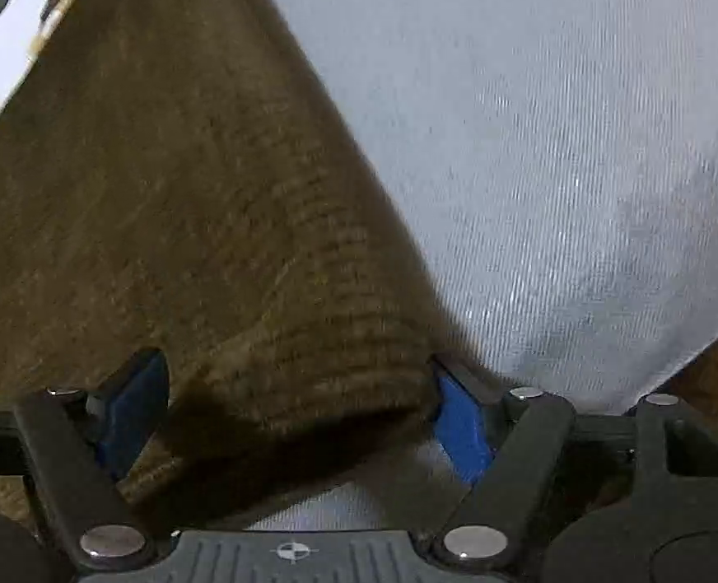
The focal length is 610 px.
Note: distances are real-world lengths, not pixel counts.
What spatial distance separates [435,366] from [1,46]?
0.466 m

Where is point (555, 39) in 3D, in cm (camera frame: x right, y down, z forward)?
(5.7, -7.0, 15.6)

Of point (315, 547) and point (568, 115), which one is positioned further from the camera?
point (568, 115)

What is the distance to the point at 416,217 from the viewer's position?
0.169 m

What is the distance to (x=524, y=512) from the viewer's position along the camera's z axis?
68mm

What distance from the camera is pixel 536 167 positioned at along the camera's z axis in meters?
0.153

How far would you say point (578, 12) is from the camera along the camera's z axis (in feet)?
0.505

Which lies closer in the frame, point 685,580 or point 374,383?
point 685,580

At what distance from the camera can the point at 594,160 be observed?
0.145 metres

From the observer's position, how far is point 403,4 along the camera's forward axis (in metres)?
0.189

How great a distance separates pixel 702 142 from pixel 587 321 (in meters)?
0.052

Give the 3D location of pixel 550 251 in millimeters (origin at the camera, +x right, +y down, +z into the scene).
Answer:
(48, -9, 146)

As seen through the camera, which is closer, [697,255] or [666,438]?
[666,438]

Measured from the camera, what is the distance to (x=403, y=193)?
173 millimetres

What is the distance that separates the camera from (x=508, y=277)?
0.151 meters
